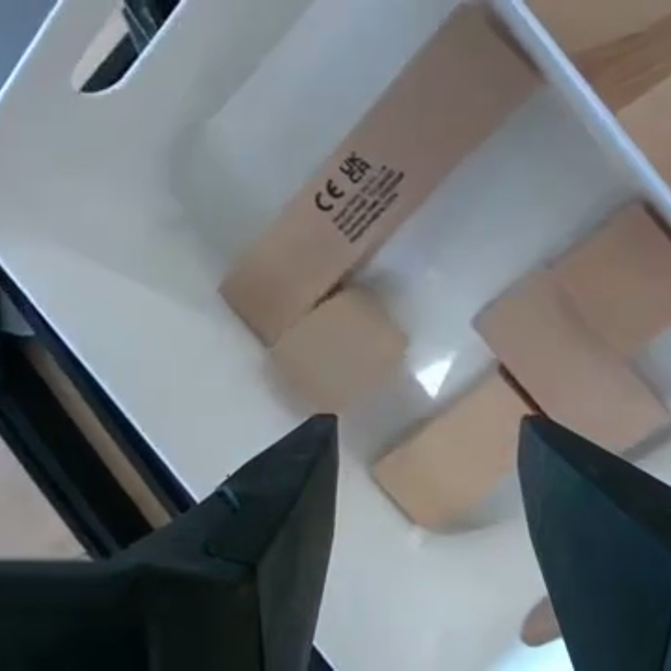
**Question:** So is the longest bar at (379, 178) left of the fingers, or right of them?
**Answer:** left

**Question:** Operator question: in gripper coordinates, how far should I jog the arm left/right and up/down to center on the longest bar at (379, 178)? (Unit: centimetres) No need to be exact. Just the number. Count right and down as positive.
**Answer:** (-1, -4)

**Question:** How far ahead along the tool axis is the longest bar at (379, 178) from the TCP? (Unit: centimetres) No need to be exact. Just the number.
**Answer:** 10

